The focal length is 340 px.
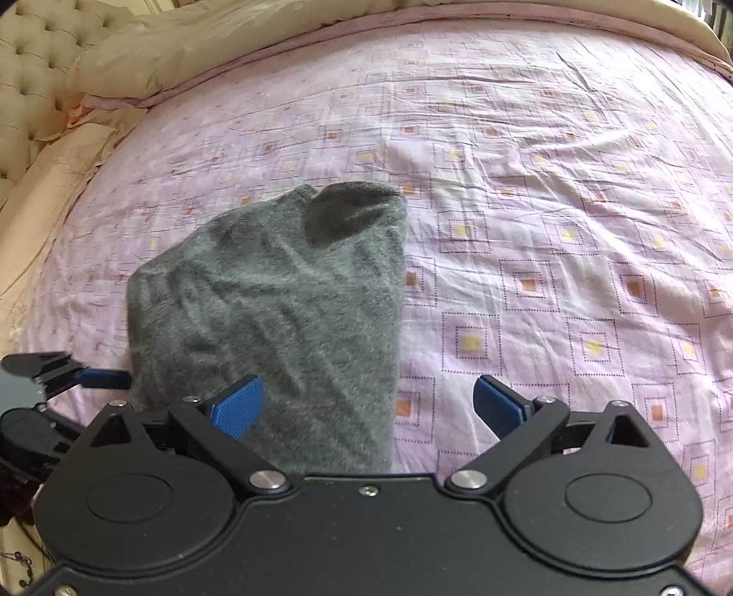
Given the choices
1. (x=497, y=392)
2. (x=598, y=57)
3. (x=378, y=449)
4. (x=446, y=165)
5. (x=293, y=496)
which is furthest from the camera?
(x=598, y=57)

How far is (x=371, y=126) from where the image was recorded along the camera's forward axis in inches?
12.67

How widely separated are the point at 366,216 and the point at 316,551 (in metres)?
0.21

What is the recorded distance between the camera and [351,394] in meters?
0.17

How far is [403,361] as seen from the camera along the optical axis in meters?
0.20

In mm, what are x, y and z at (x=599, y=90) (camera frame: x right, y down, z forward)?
(277, -258, 284)

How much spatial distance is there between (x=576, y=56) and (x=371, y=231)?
445 mm

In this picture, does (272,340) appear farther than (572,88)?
No

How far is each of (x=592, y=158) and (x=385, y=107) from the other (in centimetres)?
22.4

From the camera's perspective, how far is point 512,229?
227 millimetres

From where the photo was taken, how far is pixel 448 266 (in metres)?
0.23

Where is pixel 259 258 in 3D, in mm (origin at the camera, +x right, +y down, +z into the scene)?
(-79, -32, 235)

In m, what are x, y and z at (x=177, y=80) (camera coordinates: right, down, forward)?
(-0.442, -0.510, 0.565)

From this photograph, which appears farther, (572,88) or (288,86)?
(288,86)

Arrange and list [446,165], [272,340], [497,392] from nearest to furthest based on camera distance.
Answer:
[497,392], [272,340], [446,165]

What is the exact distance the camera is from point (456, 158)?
0.27 m

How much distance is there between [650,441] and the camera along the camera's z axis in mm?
59

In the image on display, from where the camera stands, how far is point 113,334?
11.20 inches

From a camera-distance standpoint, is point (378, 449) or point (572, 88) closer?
point (378, 449)

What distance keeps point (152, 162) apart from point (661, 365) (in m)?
0.66

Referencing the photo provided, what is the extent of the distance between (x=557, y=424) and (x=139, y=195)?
20.92 inches

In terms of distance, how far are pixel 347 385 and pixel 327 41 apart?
0.64 m

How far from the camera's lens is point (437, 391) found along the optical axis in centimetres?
18.9
